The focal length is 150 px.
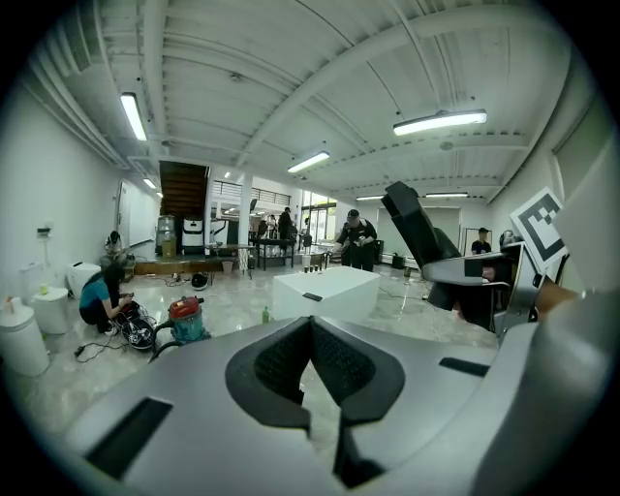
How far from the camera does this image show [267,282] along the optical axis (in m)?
2.947

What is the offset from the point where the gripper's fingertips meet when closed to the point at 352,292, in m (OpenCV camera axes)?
(0.468, 0.452, 1.442)

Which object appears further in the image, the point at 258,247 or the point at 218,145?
the point at 258,247

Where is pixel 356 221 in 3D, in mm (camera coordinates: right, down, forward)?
(738, -398, 2233)

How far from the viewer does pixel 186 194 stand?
126.30 inches

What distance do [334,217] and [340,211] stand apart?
299 mm

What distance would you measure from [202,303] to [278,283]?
1260mm

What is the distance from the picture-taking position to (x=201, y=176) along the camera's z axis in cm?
316.6

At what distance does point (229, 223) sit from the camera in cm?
359.7

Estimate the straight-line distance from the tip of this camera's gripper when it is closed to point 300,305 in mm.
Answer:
1306

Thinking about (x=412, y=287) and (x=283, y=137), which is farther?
(x=412, y=287)

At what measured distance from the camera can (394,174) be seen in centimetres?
330.6

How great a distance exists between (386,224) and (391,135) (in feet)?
11.282

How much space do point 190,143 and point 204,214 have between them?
1814 millimetres

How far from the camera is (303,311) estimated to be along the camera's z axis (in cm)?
128.8

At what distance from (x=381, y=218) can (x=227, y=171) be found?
5.142 metres

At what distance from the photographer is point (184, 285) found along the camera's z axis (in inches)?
86.29

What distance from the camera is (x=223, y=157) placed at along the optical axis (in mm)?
2819

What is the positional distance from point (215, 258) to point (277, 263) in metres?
1.684

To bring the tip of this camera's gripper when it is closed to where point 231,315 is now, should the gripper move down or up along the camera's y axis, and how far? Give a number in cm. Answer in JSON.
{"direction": "down", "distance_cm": 83.0}

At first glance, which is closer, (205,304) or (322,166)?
(205,304)

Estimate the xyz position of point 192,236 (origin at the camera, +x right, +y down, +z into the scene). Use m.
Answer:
(-3.125, -0.260, 3.331)

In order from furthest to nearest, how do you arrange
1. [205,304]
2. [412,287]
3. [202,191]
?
[202,191], [412,287], [205,304]

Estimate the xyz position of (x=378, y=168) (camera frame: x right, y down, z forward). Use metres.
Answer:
(1.660, -1.888, 3.094)

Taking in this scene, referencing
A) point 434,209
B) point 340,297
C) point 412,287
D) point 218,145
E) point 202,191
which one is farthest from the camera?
point 434,209

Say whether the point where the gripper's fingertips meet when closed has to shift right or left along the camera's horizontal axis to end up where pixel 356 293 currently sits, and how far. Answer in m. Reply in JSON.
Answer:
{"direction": "right", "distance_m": 0.532}

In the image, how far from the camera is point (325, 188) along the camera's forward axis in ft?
15.688
